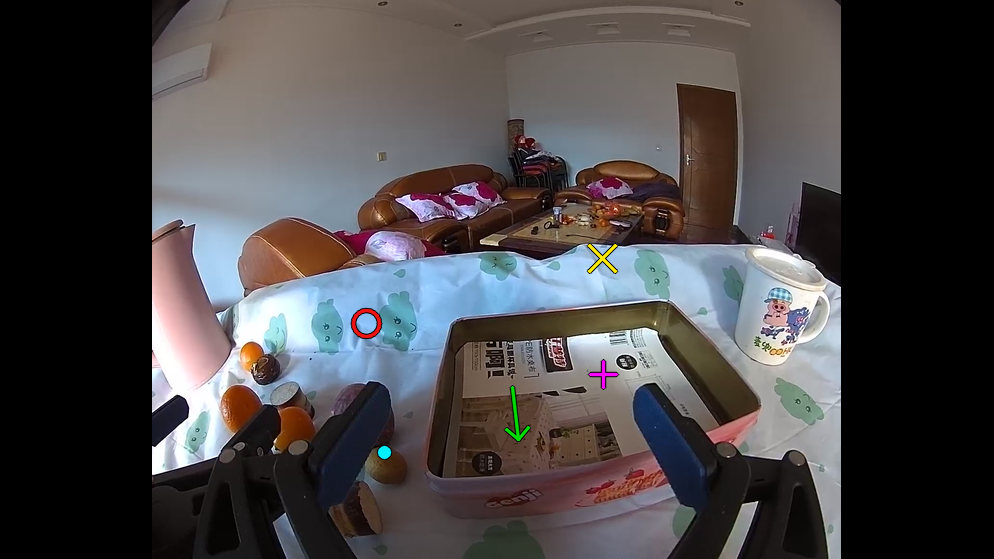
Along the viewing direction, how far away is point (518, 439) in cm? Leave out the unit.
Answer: 17.7
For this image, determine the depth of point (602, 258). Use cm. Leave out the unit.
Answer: 31.4
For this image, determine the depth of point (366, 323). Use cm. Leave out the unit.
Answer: 29.9
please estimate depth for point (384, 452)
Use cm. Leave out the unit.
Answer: 15.2
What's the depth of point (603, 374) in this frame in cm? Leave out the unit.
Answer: 22.5
